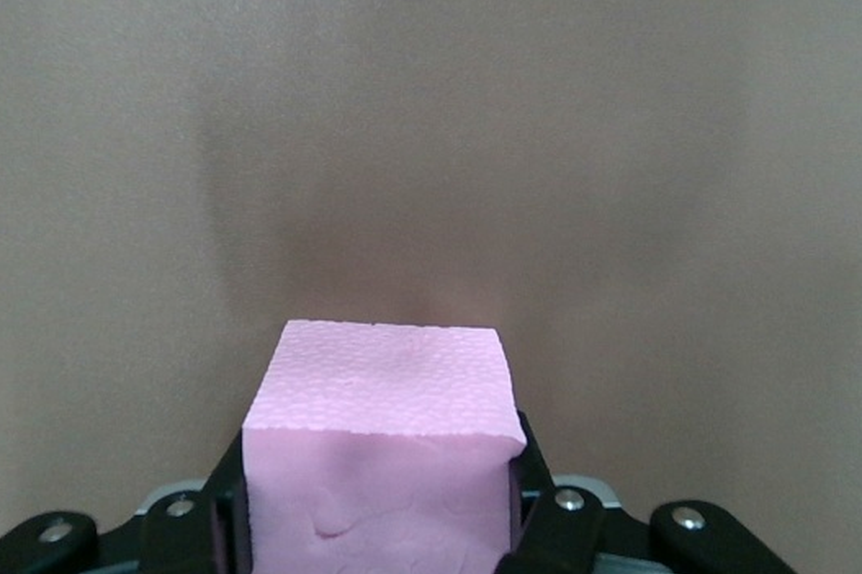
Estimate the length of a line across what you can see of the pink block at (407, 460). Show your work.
Actual size: about 4.9 cm
Edges: (244, 460), (507, 460)
Size in the image = 507 - 244 = 263 px
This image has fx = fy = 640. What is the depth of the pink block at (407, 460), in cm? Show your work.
Distance = focal length * actual size / size in the image = 640 * 4.9 / 263 = 11.9 cm
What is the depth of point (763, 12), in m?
0.17
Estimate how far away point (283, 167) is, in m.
0.17
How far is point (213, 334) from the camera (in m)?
0.18
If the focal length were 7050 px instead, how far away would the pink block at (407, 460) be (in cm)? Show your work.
Distance = focal length * actual size / size in the image = 7050 * 4.9 / 263 = 131.3 cm
